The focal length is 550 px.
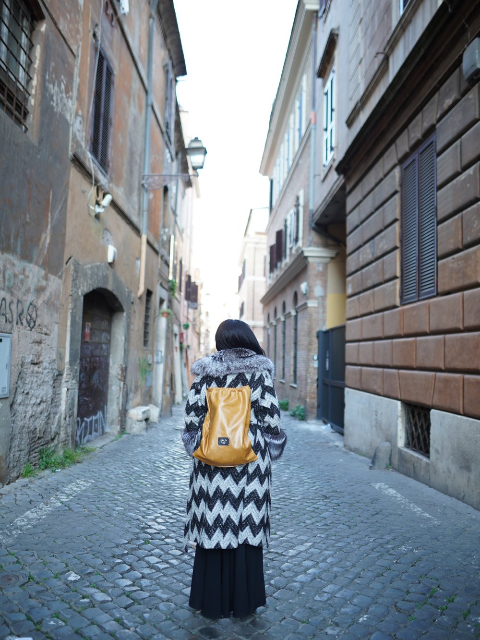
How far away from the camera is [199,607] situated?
3000mm

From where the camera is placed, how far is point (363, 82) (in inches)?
364

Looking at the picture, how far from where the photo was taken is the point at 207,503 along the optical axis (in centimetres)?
298

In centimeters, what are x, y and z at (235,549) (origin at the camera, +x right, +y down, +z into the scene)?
(-2, 123, 294)

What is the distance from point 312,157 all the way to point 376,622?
43.6 ft

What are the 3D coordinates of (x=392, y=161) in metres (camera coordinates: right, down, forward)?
(2.18, -2.26, 7.82)

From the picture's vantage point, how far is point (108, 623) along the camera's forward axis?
2.87m

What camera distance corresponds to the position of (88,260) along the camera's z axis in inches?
317

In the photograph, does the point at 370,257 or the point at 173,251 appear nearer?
the point at 370,257

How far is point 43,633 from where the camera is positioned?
107 inches

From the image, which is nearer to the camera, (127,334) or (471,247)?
(471,247)

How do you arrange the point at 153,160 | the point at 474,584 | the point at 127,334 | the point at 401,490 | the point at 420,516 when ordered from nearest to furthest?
1. the point at 474,584
2. the point at 420,516
3. the point at 401,490
4. the point at 127,334
5. the point at 153,160

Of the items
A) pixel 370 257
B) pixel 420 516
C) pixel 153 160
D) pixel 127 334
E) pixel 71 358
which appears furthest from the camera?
pixel 153 160

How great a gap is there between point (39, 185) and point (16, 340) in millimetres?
1779

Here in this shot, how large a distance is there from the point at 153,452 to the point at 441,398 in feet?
15.1

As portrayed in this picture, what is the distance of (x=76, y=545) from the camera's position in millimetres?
3979

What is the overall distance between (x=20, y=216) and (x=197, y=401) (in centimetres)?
363

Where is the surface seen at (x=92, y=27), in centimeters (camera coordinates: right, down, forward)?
(-218, -433, 813)

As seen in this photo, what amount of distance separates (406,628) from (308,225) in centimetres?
1309

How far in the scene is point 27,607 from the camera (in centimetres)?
296

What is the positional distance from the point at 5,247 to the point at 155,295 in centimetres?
897

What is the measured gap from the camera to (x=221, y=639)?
2744 millimetres

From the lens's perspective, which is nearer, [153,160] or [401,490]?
[401,490]
